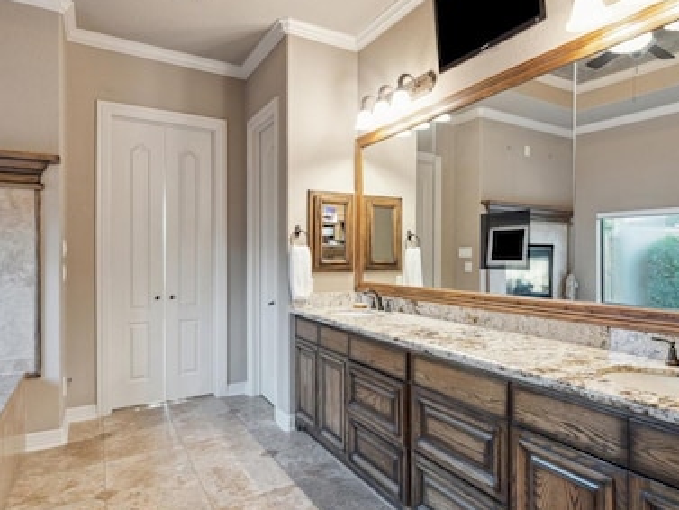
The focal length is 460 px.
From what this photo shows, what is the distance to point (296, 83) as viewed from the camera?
324cm

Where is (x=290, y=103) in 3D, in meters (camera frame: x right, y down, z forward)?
(-0.32, -1.05, 3.20)

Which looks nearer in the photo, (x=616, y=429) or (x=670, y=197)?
(x=616, y=429)

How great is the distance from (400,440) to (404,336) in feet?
1.55

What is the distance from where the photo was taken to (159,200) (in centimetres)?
388

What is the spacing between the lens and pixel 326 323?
2.70m

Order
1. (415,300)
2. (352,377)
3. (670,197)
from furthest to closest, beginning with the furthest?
(415,300) → (352,377) → (670,197)

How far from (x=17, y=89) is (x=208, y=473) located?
102 inches

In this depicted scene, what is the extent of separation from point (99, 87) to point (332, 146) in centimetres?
187

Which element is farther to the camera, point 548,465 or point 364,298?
point 364,298

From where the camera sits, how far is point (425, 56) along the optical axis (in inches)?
110

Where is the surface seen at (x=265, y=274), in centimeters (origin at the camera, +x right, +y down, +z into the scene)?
(-56, 16, 370)

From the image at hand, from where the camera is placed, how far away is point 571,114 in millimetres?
1939

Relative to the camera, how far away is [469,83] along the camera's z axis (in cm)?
248

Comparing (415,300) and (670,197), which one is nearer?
(670,197)

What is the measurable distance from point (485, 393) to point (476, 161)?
1.36 m

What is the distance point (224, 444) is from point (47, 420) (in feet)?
3.68

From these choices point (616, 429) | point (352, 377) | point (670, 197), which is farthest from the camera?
point (352, 377)

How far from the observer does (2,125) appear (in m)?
2.95

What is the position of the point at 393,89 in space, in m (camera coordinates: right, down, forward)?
(0.38, -1.11, 3.04)

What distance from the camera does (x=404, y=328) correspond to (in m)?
2.34

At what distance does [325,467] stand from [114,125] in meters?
2.99

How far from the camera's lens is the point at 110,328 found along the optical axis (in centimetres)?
369
